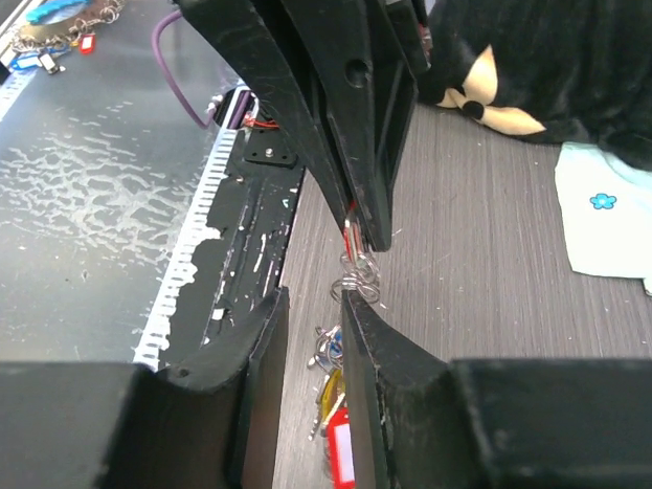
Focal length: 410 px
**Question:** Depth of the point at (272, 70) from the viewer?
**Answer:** 137 mm

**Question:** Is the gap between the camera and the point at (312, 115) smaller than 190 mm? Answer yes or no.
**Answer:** yes

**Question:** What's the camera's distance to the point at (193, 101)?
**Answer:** 598 mm

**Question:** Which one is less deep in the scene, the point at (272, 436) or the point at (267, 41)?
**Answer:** the point at (272, 436)

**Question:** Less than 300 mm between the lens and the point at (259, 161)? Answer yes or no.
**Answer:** no

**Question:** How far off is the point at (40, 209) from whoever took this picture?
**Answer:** 512 mm

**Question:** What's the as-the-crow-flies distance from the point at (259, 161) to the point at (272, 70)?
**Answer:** 404 mm

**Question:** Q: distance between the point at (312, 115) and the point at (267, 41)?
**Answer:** 30 mm

